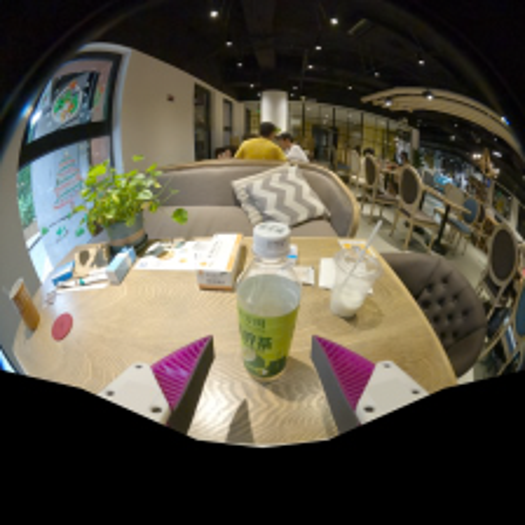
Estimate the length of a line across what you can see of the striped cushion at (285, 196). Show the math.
Physical size ≈ 43.4 cm
Endpoints: (244, 209), (309, 189)
Size in pixels = √((309 − 244)² + (209 − 189)²) = 68 px
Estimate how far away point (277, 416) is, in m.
0.211
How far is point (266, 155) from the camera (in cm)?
173.2
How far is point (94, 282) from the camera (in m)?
0.410
